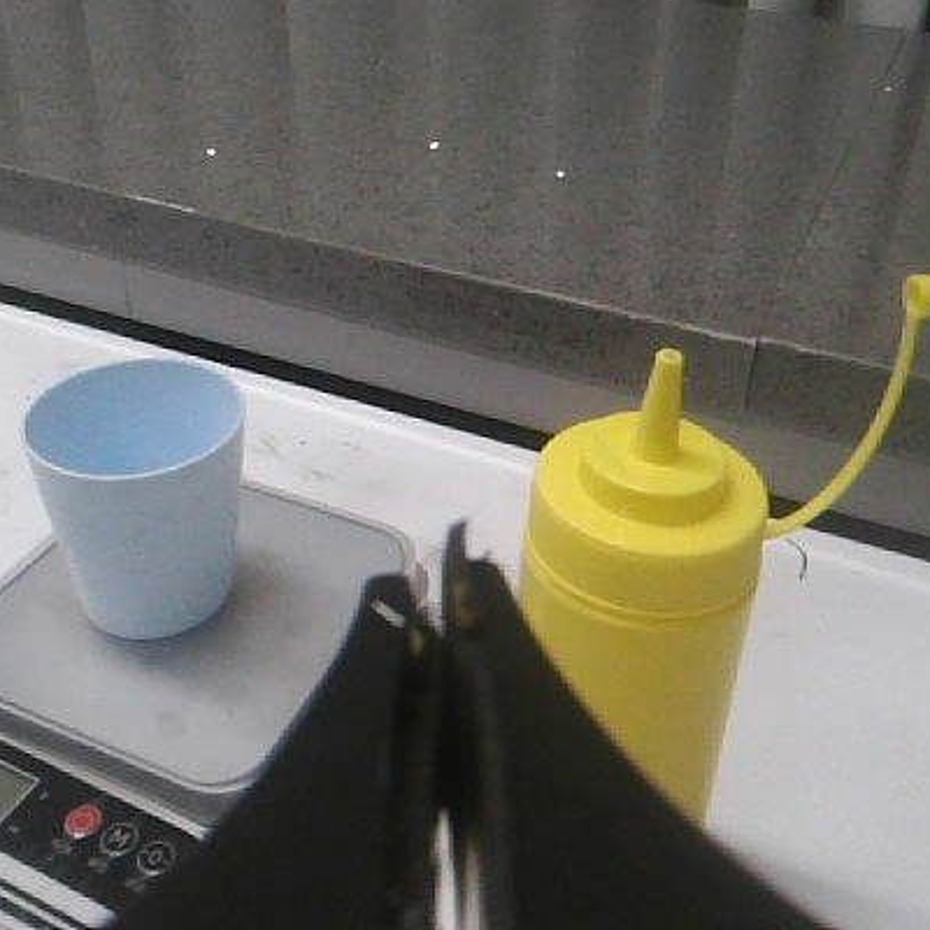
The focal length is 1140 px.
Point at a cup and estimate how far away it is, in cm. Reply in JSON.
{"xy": [138, 494], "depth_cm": 37.7}
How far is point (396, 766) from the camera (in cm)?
7.9
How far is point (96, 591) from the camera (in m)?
0.408
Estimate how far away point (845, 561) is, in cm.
53.0
